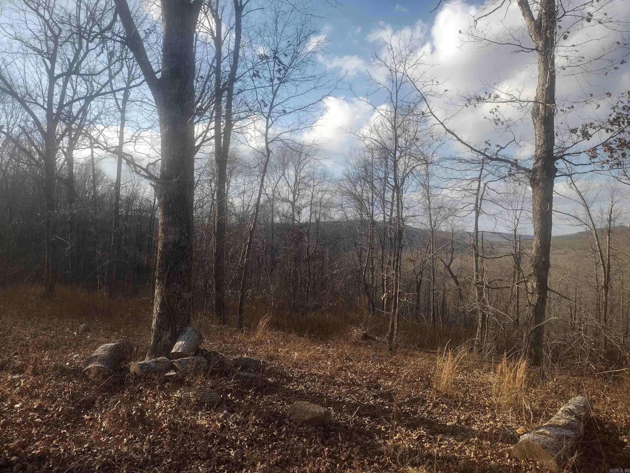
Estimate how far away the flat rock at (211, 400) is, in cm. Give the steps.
Endpoints: (199, 394), (220, 399)
Actual size ≈ 20.6 cm
Apparent size = sqrt((220 - 199)^2 + (399 - 394)^2) = 22 px
Focal length ≈ 490 px
Depth = focal length * actual size / apparent size = 490 * 20.6 / 22 = 458.8 cm
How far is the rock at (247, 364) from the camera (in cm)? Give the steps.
Endpoints: (231, 361), (261, 365)
Actual size ≈ 37.7 cm
Apparent size = sqrt((261 - 231)^2 + (365 - 361)^2) = 30 px
Depth = focal length * actual size / apparent size = 490 * 37.7 / 30 = 615.8 cm
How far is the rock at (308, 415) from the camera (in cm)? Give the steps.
Endpoints: (287, 410), (329, 416)
Actual size ≈ 35.7 cm
Apparent size = sqrt((329 - 287)^2 + (416 - 410)^2) = 42 px
Depth = focal length * actual size / apparent size = 490 * 35.7 / 42 = 416.5 cm
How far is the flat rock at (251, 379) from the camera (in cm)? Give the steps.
Endpoints: (235, 376), (268, 381)
Actual size ≈ 36.2 cm
Apparent size = sqrt((268 - 235)^2 + (381 - 376)^2) = 33 px
Depth = focal length * actual size / apparent size = 490 * 36.2 / 33 = 537.5 cm
